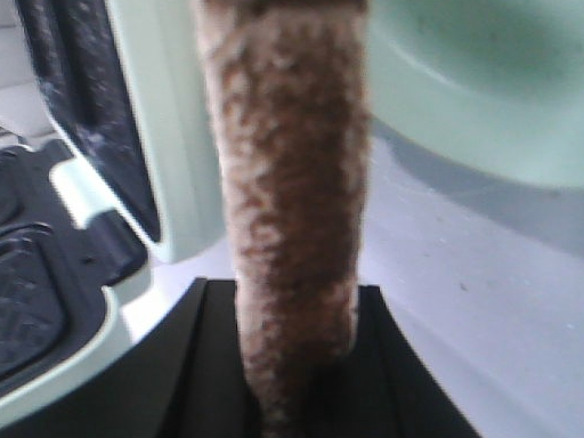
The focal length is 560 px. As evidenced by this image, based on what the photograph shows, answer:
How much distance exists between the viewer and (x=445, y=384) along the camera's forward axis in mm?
188

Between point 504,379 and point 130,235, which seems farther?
point 130,235

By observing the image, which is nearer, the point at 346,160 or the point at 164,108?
the point at 346,160

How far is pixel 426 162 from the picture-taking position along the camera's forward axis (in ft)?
0.52

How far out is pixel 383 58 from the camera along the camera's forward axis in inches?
5.51

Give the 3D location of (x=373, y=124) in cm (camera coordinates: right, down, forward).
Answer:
(2.6, -2.9, 17.4)

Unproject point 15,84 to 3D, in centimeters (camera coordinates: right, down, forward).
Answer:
(-66.6, -32.3, 134.1)

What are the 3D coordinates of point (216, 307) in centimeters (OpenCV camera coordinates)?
(-1.4, 1.6, 10.3)

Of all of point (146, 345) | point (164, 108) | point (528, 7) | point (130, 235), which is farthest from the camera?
point (130, 235)

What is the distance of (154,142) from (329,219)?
0.14 meters

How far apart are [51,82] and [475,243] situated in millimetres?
318

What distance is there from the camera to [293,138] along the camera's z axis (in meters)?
0.06

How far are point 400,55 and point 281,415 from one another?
3.63 inches

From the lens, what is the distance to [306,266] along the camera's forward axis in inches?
2.84

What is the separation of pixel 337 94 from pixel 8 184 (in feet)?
1.05

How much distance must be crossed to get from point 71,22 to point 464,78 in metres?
0.20

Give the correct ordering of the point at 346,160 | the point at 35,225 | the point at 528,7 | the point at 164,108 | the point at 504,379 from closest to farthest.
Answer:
the point at 346,160, the point at 528,7, the point at 504,379, the point at 164,108, the point at 35,225

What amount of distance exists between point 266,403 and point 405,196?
3.95 inches

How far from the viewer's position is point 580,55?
0.339 ft

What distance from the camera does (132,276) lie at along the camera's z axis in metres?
0.25

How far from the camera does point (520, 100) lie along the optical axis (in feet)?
0.38

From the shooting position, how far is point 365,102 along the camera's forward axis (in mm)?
63

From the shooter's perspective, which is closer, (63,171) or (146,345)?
(146,345)
